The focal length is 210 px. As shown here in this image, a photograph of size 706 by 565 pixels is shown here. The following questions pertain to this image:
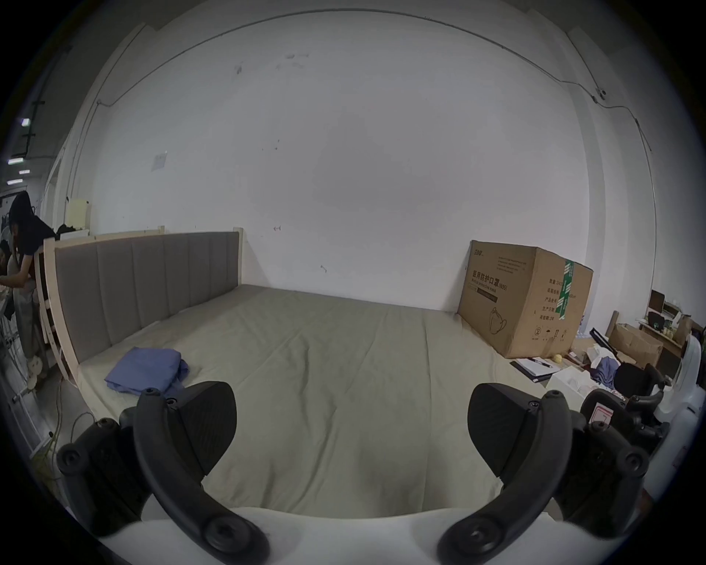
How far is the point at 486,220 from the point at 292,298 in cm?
135.1

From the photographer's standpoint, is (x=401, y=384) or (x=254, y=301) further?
(x=254, y=301)

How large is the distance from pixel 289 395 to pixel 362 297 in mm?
930

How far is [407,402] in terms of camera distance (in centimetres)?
47.4

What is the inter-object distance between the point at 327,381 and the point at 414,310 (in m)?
0.85

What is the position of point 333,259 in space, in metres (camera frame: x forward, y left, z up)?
(1.291, 0.123, 0.152)

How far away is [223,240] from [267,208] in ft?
1.18

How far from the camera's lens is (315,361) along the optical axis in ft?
2.00

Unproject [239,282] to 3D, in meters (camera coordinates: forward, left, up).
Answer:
(1.301, 0.781, 0.008)

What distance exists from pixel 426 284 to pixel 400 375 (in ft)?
2.72

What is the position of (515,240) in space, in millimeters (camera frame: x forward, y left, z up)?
(1200, -1172, 315)

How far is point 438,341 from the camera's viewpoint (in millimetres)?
846

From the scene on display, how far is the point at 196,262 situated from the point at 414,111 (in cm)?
159.1

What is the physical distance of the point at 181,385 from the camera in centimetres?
36.8

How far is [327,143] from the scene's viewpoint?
1.13 metres

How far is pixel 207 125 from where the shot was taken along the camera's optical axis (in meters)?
1.08

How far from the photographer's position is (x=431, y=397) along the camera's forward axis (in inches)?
19.51

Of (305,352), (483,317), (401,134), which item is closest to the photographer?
(305,352)

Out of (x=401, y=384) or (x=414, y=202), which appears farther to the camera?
(x=414, y=202)

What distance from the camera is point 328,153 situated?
114.4 centimetres

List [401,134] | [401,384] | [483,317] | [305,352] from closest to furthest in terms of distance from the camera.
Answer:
[401,384], [305,352], [483,317], [401,134]

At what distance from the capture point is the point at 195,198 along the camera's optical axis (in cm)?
121.6
